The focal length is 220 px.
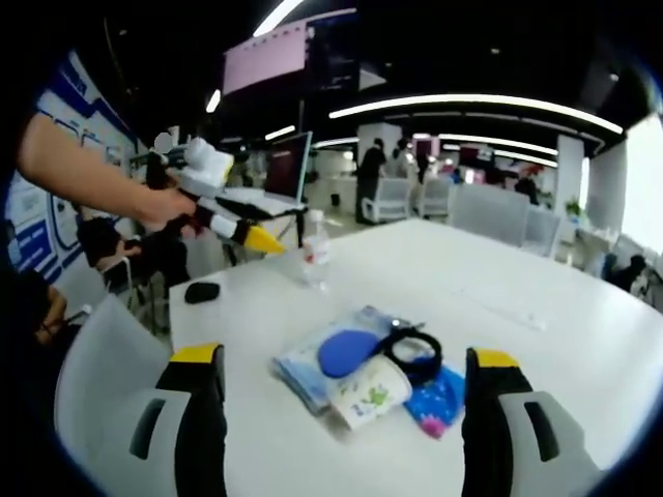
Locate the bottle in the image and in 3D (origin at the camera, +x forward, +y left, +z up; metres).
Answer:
(316, 249), at (0.471, 0.053, 0.007)

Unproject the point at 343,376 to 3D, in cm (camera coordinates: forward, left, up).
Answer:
(27.3, -0.3, -17.4)

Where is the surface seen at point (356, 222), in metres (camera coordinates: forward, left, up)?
(3.840, -0.274, 0.529)

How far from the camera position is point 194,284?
453 mm

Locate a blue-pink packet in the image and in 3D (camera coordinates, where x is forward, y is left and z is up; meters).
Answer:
(441, 399), at (0.218, -0.132, -0.193)

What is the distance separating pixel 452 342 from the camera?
1.081ft

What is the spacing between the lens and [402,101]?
3516mm

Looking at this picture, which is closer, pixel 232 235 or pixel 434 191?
pixel 232 235

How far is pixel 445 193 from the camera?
2.75 metres

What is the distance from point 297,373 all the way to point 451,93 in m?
4.21

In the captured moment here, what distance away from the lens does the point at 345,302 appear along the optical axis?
45.5 centimetres

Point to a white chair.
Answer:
(93, 362)

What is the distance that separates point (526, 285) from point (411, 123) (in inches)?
228.32

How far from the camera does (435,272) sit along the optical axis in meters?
0.57

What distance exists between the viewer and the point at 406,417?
210 millimetres

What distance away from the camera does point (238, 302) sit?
0.44m

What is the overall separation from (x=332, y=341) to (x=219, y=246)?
5.329ft

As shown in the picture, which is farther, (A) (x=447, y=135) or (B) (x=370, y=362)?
(A) (x=447, y=135)

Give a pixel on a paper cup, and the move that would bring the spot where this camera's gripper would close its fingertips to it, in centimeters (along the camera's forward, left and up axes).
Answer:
[369, 395], offset (6.8, -1.8, -9.6)

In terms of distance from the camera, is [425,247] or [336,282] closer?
[336,282]

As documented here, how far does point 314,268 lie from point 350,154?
16.455 ft
